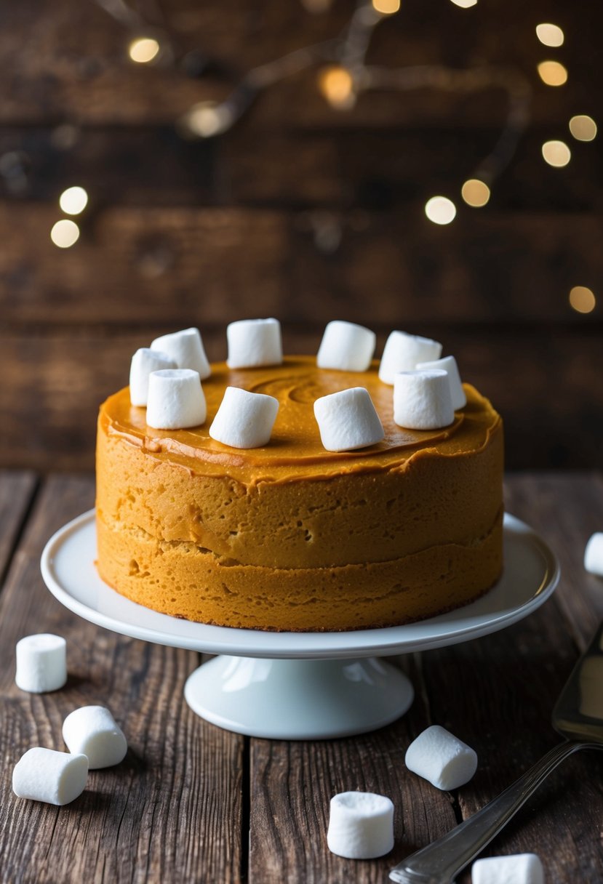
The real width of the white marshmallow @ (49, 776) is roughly 2.3 centimetres.
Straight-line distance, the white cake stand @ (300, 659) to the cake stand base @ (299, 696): 6.7 centimetres.
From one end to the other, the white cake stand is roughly 22.7 centimetres.
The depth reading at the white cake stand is 68.4 centimetres.
